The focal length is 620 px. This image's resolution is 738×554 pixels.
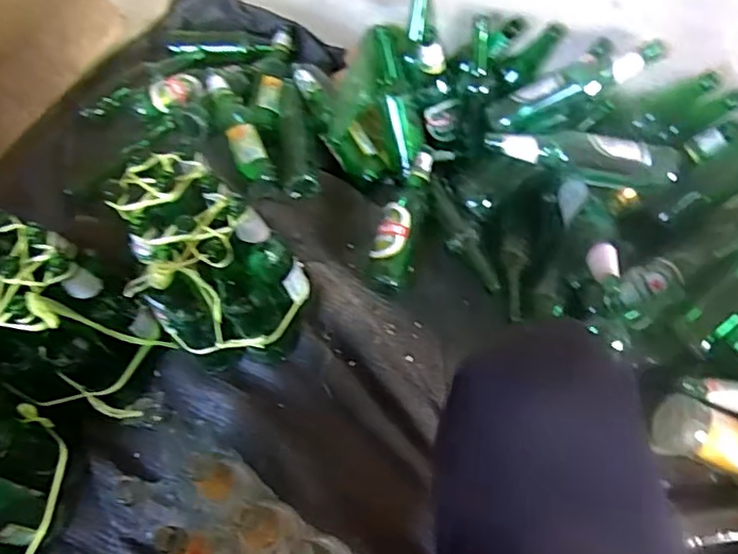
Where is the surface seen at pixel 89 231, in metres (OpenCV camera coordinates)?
(-0.470, -0.076, 1.043)

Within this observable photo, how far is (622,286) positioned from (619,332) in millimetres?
81

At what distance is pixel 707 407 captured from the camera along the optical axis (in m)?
0.74

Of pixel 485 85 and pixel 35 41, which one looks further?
pixel 35 41

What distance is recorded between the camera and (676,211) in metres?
0.90

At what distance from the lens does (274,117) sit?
1.14m

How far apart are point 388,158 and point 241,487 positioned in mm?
621

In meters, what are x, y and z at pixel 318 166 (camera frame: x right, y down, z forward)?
(-0.089, -0.195, 1.093)

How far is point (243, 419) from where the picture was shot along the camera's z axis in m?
0.91

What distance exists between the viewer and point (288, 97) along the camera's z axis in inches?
45.63

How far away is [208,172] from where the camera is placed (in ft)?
2.62

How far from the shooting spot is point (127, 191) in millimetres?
801

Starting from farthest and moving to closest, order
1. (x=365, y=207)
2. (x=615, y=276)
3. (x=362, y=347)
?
(x=365, y=207) → (x=362, y=347) → (x=615, y=276)

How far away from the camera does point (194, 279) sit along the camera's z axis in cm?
78.1

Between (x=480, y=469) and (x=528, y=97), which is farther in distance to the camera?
(x=528, y=97)

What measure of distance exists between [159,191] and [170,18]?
2.258 ft

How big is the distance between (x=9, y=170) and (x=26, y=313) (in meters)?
0.53

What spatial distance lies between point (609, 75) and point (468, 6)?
0.871 feet

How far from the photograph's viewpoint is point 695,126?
0.88 metres

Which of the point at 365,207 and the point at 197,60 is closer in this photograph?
the point at 365,207

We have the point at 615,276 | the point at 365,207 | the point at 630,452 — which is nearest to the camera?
the point at 630,452

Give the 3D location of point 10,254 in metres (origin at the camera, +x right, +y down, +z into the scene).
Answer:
(-0.447, -0.029, 0.772)

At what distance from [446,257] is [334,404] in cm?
29.0
